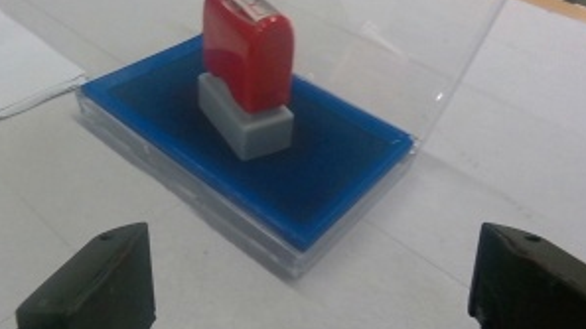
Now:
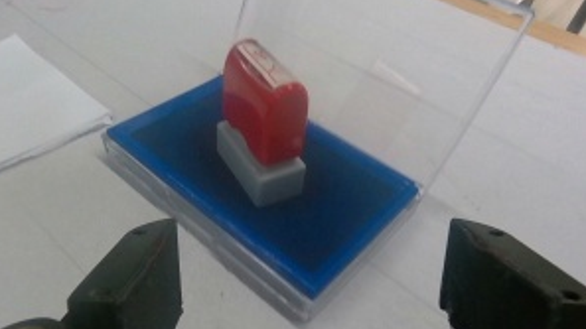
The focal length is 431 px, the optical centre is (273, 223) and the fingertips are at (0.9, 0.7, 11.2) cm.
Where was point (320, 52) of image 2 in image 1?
[306, 12]
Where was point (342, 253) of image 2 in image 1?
[333, 205]
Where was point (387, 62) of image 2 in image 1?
[375, 19]
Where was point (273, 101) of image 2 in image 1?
[255, 37]
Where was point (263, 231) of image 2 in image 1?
[249, 185]
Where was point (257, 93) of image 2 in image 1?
[238, 31]
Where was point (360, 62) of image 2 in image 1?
[346, 21]
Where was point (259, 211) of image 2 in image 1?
[245, 165]
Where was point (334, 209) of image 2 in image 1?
[324, 162]
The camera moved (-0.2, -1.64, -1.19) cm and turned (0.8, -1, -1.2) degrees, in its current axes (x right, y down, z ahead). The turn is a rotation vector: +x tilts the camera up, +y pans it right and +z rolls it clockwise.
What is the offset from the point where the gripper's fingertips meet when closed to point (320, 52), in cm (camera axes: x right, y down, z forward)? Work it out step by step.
Match in image 1: (306, 12)
Lens distortion: small
Without the rotation = (306, 12) rotated by (-0.8, 1, 1.2) degrees = (318, 20)
Shift in y = 20 - 52 = -32 px
Pixels from centre = 20 - 223 = -203 px
Depth = (focal length * move down - pixels from centre * move ahead) / shift = (431 * (-1.64) - (-203) * (-1.19)) / (-32) = (-706.84 - 241.57) / (-32) = -948.41 / (-32) = 29.6 cm
Right of the camera = (x - centre x) * depth / focal length = (320 - 273) * 29.6 / 431 = 3.2 cm
Down from the camera = (y - centre y) * depth / focal length = (52 - 223) * 29.6 / 431 = -11.7 cm
Offset = (right, down, depth) - fingertips = (3.2, -11.7, 29.6) - (0.9, 0.7, 11.2) = (2.3, -12.4, 18.4) cm
Between the fingers? no
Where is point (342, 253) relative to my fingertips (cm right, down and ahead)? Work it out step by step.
Match in image 1: (333, 205)
Lens distortion: small
Without the rotation = (333, 205) rotated by (-0.8, 1, 1.2) degrees = (341, 212)
Shift in y = 212 - 253 = -41 px
Pixels from centre = 212 - 223 = -11 px
Depth = (focal length * move down - pixels from centre * move ahead) / shift = (431 * (-1.64) - (-11) * (-1.19)) / (-41) = (-706.84 - 13.09) / (-41) = -719.93 / (-41) = 17.6 cm
Right of the camera = (x - centre x) * depth / focal length = (342 - 273) * 17.6 / 431 = 2.8 cm
Down from the camera = (y - centre y) * depth / focal length = (253 - 223) * 17.6 / 431 = 1.2 cm
Offset = (right, down, depth) - fingertips = (2.8, 1.2, 17.6) - (0.9, 0.7, 11.2) = (1.9, 0.5, 6.4) cm
Between the fingers? no
